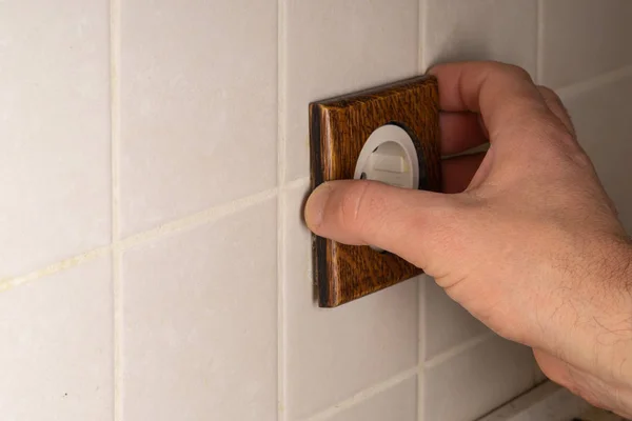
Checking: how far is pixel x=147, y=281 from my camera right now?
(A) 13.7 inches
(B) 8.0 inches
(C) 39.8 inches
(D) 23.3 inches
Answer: (D) 23.3 inches
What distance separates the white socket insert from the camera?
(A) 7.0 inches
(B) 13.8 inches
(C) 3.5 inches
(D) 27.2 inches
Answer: (D) 27.2 inches
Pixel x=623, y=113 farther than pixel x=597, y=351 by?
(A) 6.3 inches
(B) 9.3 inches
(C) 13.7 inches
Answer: (B) 9.3 inches
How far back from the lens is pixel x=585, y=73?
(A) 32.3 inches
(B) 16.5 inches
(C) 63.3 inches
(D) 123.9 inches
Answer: (A) 32.3 inches
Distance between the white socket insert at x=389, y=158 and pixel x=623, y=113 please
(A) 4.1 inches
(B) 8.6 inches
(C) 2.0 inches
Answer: (B) 8.6 inches
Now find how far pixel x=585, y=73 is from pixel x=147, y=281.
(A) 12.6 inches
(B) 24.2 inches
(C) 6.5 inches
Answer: (A) 12.6 inches
